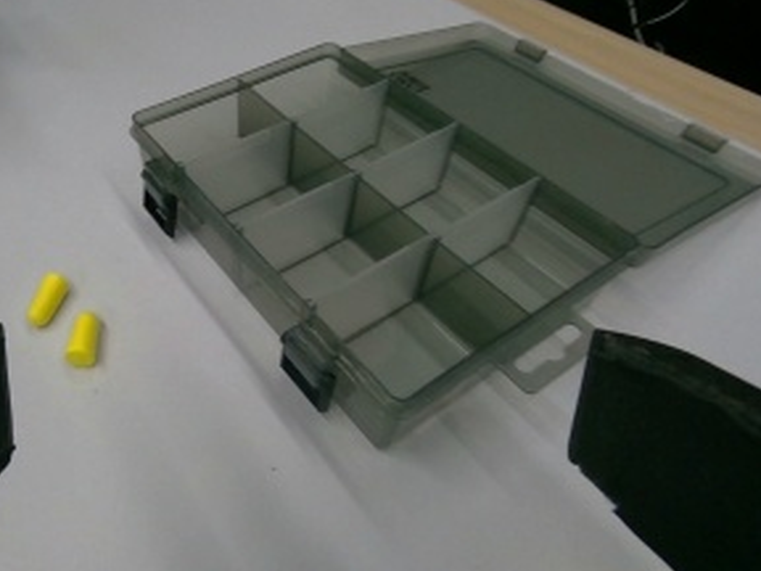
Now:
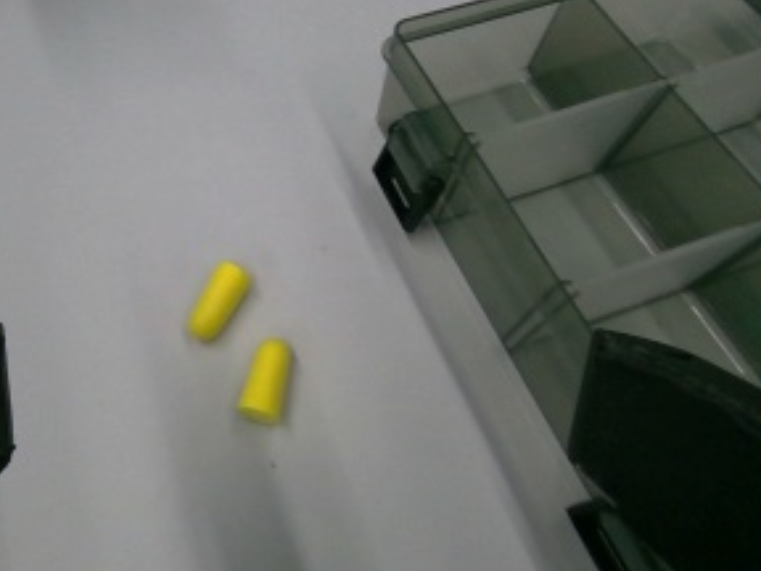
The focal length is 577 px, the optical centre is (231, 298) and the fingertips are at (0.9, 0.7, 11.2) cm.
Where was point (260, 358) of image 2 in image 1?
[77, 322]
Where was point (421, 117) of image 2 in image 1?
[156, 163]
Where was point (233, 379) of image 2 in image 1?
[62, 344]
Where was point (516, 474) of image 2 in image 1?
[254, 359]
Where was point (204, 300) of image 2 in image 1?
[37, 298]
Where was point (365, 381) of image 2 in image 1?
[153, 328]
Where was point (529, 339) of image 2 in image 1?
[251, 283]
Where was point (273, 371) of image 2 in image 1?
[87, 328]
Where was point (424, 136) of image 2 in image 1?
[160, 173]
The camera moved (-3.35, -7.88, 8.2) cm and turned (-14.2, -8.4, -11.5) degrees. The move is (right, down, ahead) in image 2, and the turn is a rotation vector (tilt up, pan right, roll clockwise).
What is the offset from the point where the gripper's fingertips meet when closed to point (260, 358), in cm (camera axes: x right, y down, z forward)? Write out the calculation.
Same point in image 1: (77, 322)
Lens distortion: small
Corrected for the turn = (77, 322) rotated by (14.2, 8.4, 11.5) degrees = (175, 156)
Disparity in y = 156 − 358 = -202 px
Pixels from centre = 156 − 298 = -142 px
Depth = (focal length × move down − pixels from centre × move ahead) / disparity = (577 × (-7.88) − (-142) × 8.2) / (-202) = (-4546.76 − (-1164.4)) / (-202) = -3382.36 / (-202) = 16.7 cm
Right of the camera = (x − centre x) × depth / focal length = (260 − 231) × 16.7 / 577 = 0.8 cm
Down from the camera = (y − centre y) × depth / focal length = (358 − 298) × 16.7 / 577 = 1.7 cm
From the fingertips = (right, down, depth) − fingertips = (0.8, 1.7, 16.7) − (0.9, 0.7, 11.2) = (-0.1, 1.0, 5.5) cm
Would closing now pinch that exact spot? no
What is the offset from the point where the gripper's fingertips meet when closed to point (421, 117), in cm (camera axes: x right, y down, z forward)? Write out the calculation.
Same point in image 1: (156, 163)
Lens distortion: small
Corrected for the turn = (156, 163) rotated by (14.2, 8.4, 11.5) degrees = (284, -4)
Disparity in x = 284 − 421 = -137 px
Pixels from centre = 284 − 231 = 53 px
Depth = (focal length × move right − pixels from centre × move ahead) / disparity = (577 × (-3.35) − 53 × 8.2) / (-137) = (-1932.95 − 434.6) / (-137) = -2367.55 / (-137) = 17.3 cm
Right of the camera = (x − centre x) × depth / focal length = (421 − 231) × 17.3 / 577 = 5.7 cm
Down from the camera = (y − centre y) × depth / focal length = (117 − 298) × 17.3 / 577 = -5.4 cm
From the fingertips = (right, down, depth) − fingertips = (5.7, -5.4, 17.3) − (0.9, 0.7, 11.2) = (4.8, -6.1, 6.1) cm
Would closing now pinch that exact spot? no
